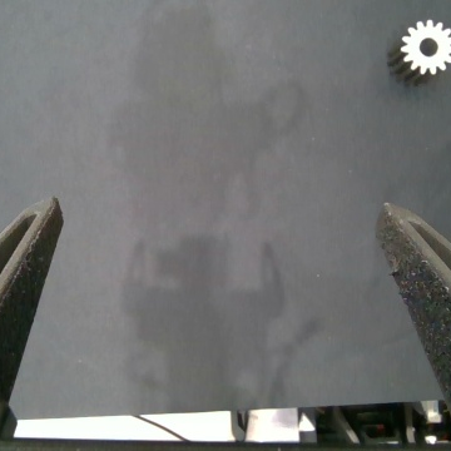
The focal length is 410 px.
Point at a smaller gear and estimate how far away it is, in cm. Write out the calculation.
Pixel: (420, 57)
Edge pixels: (403, 37), (443, 70)
Size in the image = √((443 − 403)² + (70 − 37)²) = 52 px
Actual size ≈ 4.0 cm
Distance from the camera = focal length × actual size ÷ size in the image = 410 × 4.0 ÷ 52 = 31.5 cm
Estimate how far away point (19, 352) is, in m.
0.093
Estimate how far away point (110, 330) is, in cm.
34.9
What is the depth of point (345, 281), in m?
0.343
